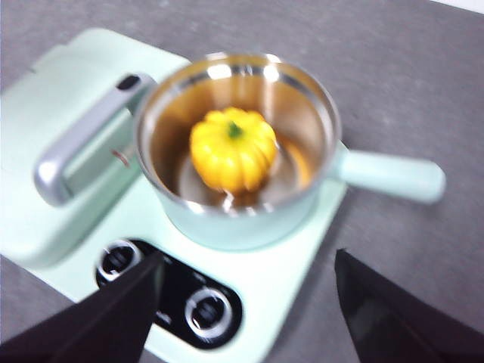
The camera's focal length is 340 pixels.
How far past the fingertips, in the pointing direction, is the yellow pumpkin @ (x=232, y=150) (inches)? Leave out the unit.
6.9
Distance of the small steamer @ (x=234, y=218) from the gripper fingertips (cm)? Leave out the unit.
10.8
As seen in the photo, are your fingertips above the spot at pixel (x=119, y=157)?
no
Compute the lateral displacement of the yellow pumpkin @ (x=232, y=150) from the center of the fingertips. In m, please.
left: 0.014
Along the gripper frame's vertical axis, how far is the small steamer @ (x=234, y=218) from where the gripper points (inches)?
down: 1.4
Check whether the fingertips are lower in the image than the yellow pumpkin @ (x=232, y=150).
yes
